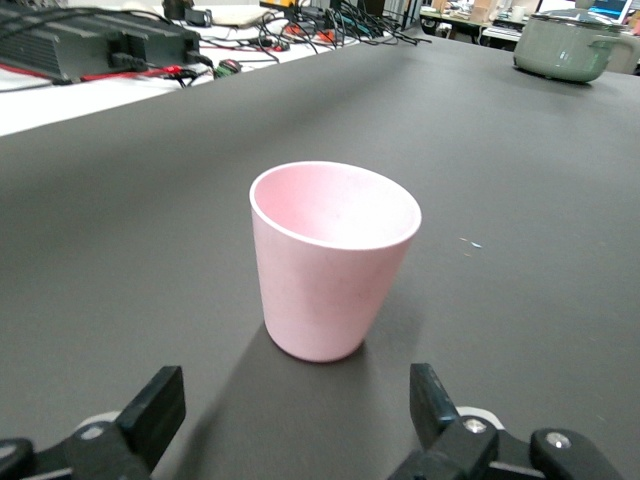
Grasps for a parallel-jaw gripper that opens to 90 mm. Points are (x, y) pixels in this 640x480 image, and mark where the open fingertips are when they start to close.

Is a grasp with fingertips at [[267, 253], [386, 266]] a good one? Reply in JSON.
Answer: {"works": false, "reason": "too_narrow"}

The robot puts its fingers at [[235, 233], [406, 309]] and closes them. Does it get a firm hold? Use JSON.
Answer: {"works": true}

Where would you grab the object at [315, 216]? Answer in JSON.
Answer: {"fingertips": [[235, 234], [421, 265]]}

